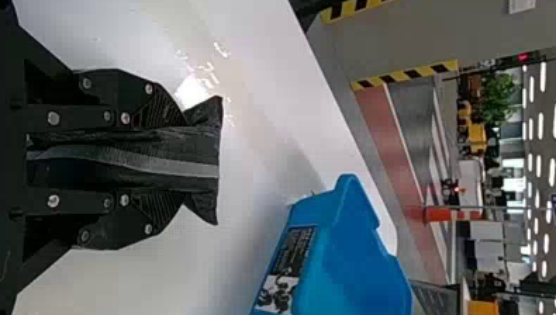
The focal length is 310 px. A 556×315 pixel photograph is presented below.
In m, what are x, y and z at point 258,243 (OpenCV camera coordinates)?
(-0.021, 0.092, 0.324)

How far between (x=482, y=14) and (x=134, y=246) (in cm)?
234.6

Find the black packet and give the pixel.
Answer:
(207, 151)

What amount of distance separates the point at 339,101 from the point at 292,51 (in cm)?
209.7

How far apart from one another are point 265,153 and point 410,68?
2292 millimetres

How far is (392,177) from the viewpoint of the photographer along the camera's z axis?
11.280 ft

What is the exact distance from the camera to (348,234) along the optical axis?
42.1cm

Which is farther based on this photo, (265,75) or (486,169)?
(486,169)

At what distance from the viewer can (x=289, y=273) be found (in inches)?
11.24

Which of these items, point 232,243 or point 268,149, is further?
point 268,149

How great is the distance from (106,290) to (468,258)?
8619 mm

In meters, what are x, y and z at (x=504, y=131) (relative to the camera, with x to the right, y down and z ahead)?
(5.920, -0.681, 7.812)

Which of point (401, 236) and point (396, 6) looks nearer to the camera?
point (396, 6)

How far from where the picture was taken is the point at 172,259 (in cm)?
24.2

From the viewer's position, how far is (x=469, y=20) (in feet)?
6.266

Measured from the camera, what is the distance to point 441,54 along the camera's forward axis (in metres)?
2.134

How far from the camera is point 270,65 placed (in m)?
0.372

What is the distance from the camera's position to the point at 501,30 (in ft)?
6.200
